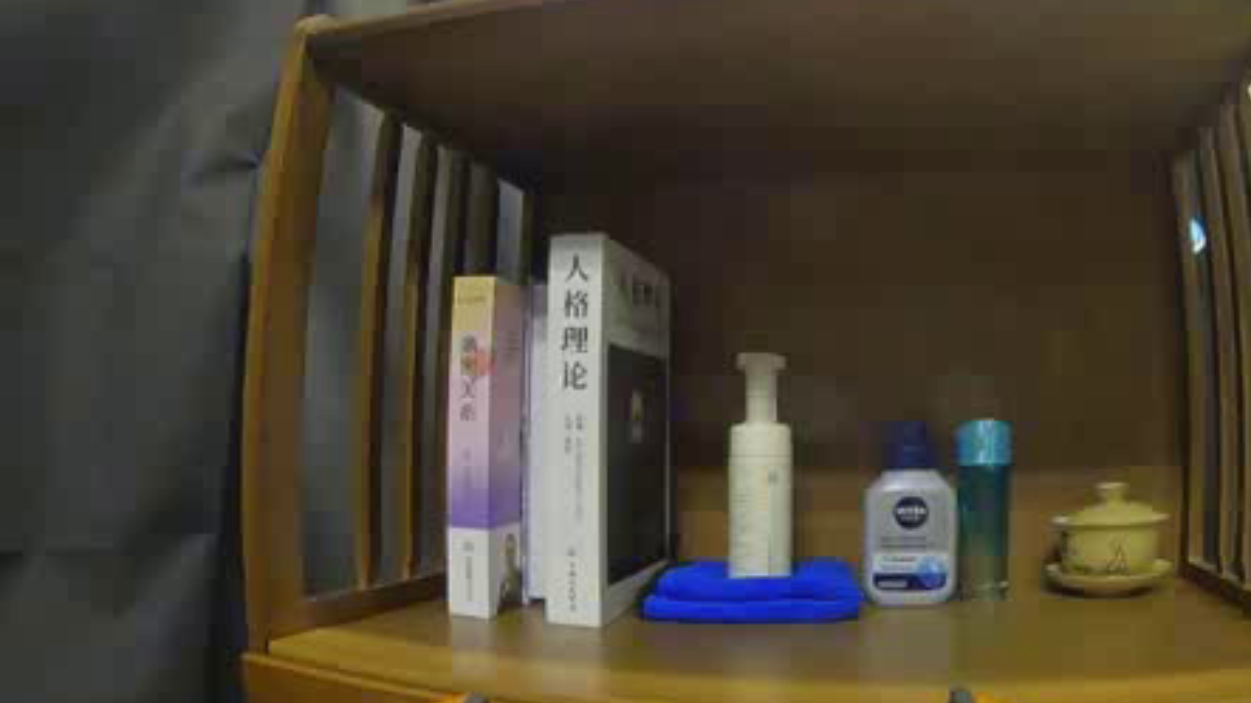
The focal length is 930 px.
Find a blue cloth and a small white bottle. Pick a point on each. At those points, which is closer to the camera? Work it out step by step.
Blue cloth: at (704, 599), depth ≈ 54.2 cm
Small white bottle: at (755, 444), depth ≈ 61.9 cm
Depths: 54.2 < 61.9
Closer to the camera: blue cloth
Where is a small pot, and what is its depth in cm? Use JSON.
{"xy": [1119, 529], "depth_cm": 57.0}
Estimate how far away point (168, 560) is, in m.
0.81
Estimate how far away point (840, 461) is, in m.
0.71
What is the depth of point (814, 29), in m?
0.49
